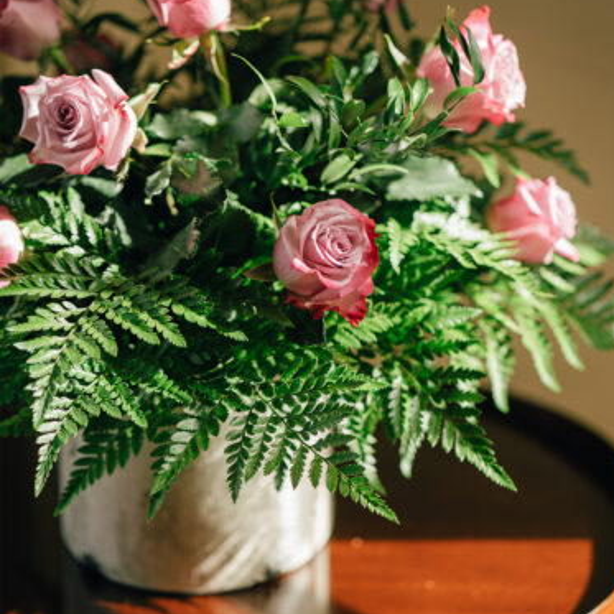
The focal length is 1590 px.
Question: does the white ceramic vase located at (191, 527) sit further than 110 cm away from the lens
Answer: Nope

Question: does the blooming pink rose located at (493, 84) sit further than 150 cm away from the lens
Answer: Nope

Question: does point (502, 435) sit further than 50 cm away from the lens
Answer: Yep

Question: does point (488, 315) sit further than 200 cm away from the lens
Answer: Nope

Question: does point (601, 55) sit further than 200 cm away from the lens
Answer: Nope

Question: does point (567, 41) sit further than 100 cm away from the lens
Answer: Yep

